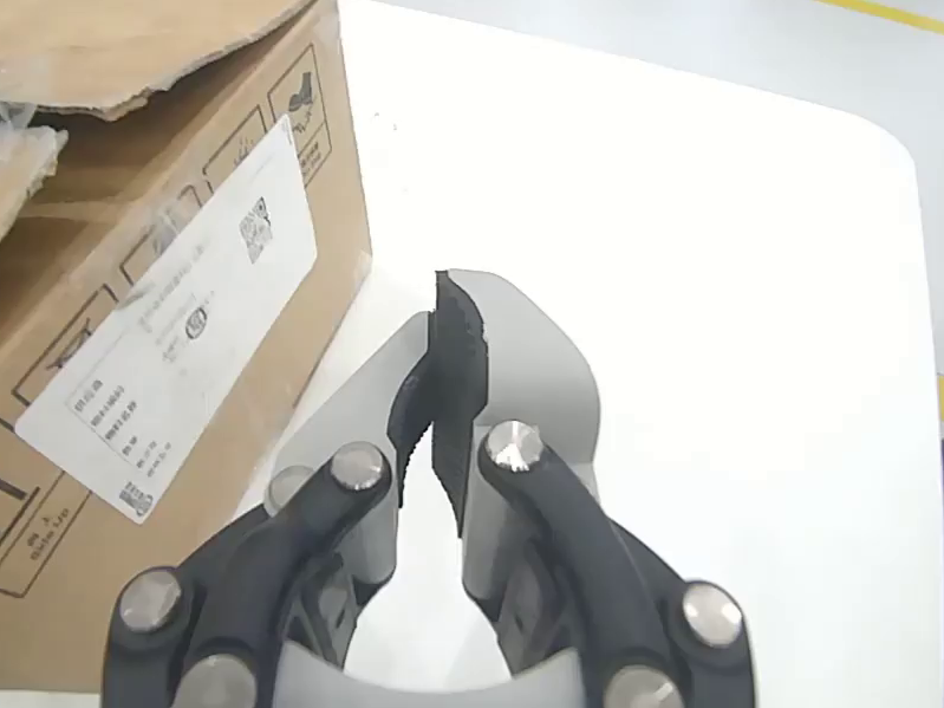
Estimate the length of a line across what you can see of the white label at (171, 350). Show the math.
Actual size ≈ 12.5 cm
Opposite edges: (76, 478), (300, 178)
Size in the image = √((300 − 76)² + (478 − 178)²) = 374 px
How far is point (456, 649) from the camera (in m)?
0.230
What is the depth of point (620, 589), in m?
0.069
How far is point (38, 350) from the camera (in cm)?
13.0
